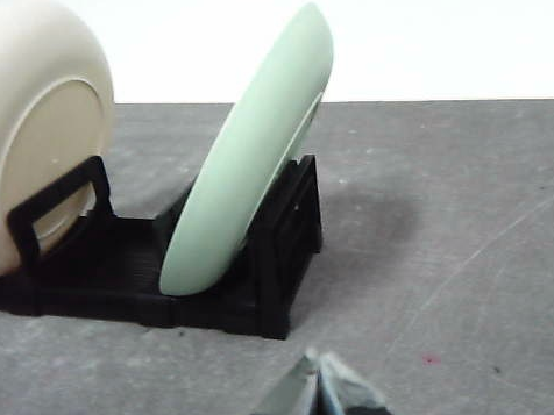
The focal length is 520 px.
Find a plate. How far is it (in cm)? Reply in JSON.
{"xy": [262, 133], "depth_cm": 25.0}
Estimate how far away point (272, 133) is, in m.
0.255
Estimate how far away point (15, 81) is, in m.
0.295
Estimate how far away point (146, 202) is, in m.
0.515
